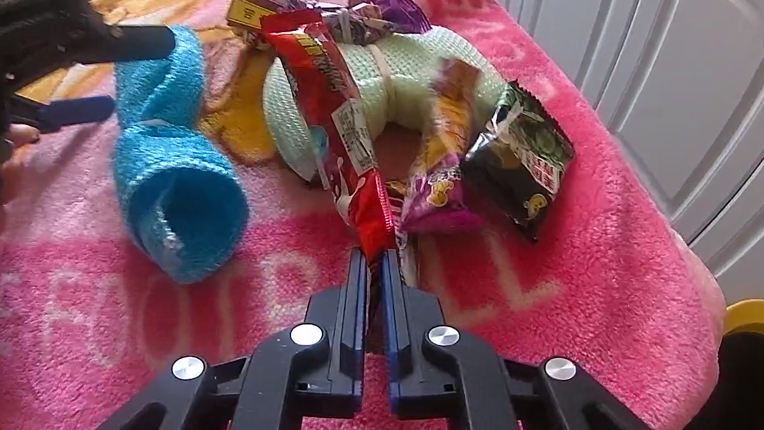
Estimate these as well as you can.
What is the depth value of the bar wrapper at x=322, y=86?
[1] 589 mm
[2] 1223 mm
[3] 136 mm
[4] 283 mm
3
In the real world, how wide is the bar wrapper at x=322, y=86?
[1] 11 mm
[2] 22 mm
2
